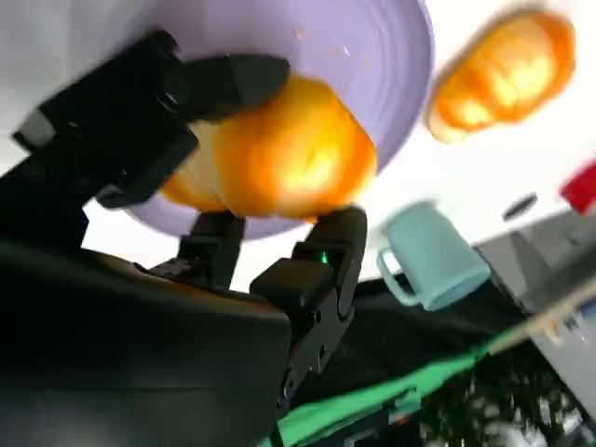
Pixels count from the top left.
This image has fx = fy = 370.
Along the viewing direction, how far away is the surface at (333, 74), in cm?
Approximately 21 cm.
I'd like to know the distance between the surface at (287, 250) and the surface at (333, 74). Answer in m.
I get 0.19 m.
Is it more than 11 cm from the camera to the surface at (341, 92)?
yes
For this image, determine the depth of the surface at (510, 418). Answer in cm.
Looks like 356 cm.
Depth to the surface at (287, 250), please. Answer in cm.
Roughly 36 cm from the viewpoint.
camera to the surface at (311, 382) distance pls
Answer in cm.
76 cm.
